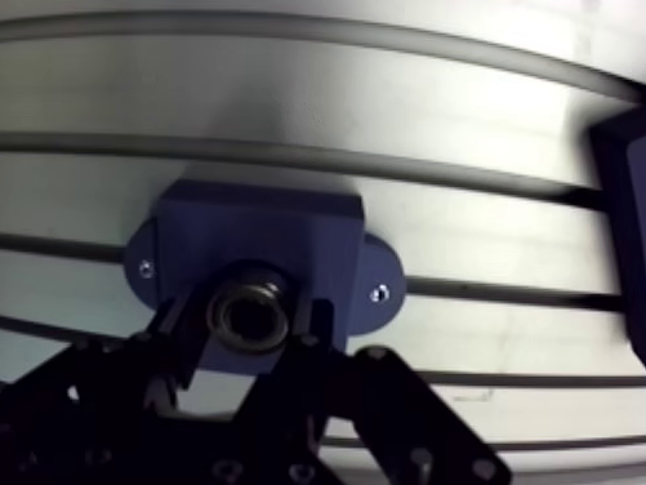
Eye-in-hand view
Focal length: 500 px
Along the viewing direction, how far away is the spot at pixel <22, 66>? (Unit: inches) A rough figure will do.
7 inches, roughly.
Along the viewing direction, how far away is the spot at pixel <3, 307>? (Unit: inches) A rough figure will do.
9 inches, roughly.
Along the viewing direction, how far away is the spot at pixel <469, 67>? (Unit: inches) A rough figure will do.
7 inches, roughly.
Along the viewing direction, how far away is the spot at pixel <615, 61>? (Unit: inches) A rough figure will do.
6 inches, roughly.
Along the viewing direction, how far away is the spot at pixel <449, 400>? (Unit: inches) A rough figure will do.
9 inches, roughly.
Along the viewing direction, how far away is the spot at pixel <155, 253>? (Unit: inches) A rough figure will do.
8 inches, roughly.
